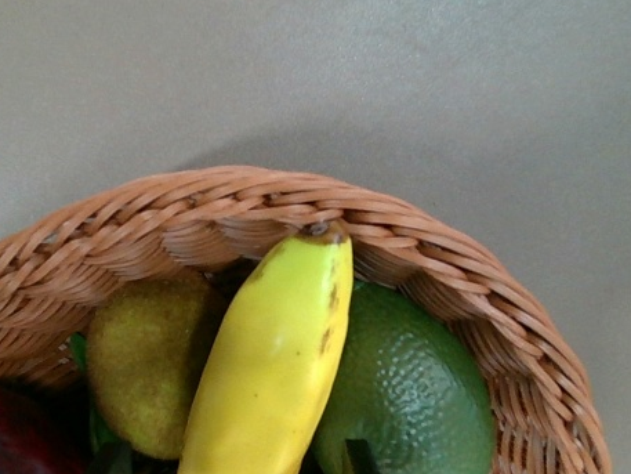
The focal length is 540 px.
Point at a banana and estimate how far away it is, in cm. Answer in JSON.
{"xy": [272, 365], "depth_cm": 14.4}
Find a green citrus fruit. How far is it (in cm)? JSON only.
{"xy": [410, 393], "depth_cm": 16.3}
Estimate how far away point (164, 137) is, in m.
0.218
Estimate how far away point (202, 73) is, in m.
0.213
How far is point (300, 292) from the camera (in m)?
0.143
